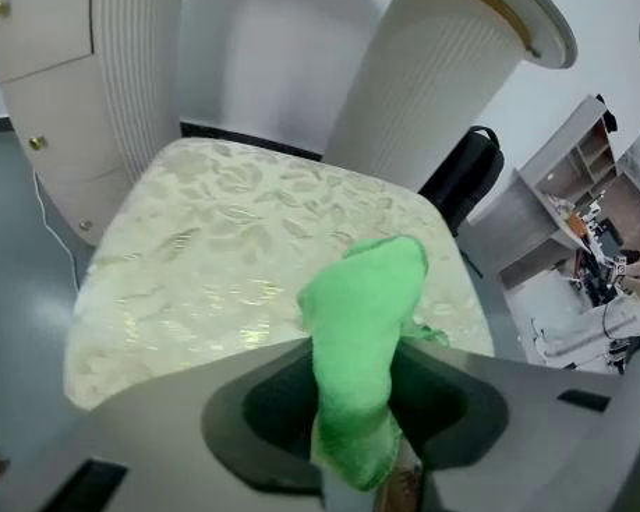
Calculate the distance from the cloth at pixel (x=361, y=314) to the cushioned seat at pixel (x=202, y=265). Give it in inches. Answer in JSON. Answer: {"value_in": 4}
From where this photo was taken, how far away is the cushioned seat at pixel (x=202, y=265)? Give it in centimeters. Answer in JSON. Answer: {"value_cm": 12}
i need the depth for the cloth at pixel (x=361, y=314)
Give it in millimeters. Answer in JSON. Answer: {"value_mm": 88}
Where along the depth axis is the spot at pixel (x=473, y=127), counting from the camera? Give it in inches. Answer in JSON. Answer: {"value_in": 22}
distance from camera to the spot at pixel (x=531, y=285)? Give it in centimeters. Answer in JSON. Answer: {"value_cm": 116}
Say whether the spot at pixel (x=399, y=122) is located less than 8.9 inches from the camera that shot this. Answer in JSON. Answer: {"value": false}
